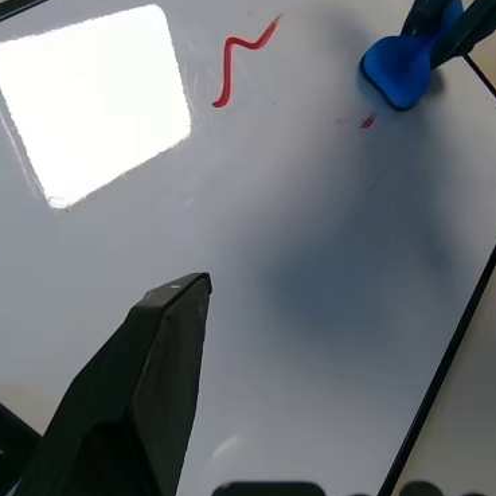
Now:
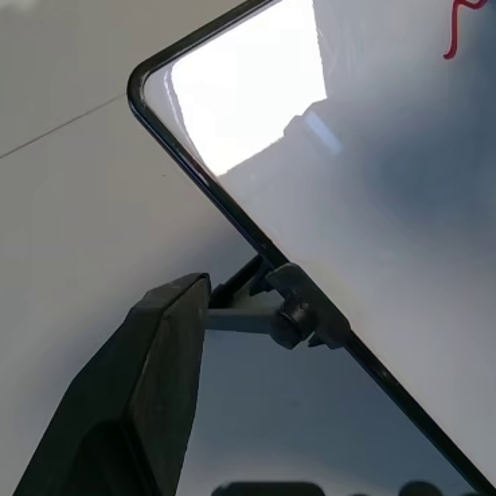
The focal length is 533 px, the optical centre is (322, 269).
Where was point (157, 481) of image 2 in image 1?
on the gripper
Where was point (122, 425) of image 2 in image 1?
on the gripper
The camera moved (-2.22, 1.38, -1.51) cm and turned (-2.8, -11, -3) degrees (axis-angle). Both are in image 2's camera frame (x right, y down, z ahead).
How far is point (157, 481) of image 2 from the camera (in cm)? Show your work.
Match in image 1: it moves with the camera, so can't triangulate
Depth by eye: about 8.3 cm
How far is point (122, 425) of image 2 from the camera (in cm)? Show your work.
Match in image 1: it moves with the camera, so can't triangulate
Depth by eye: about 7.4 cm
